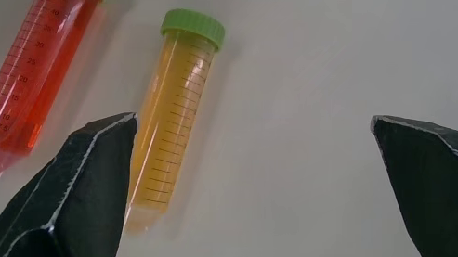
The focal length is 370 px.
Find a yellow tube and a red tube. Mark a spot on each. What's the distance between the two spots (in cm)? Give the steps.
Yellow tube: at (173, 119), depth ≈ 19.3 cm
Red tube: at (33, 72), depth ≈ 17.8 cm
Gap in the image plane ≈ 7.0 cm
Depth gap = 19.3 - 17.8 = 1.5 cm
Distance = sqrt(gap in the image plane^2 + depth gap^2) = sqrt(7.0^2 + 1.5^2) = 7.2 cm
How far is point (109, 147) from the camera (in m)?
0.079
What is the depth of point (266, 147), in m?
0.215
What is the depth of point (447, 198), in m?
0.071
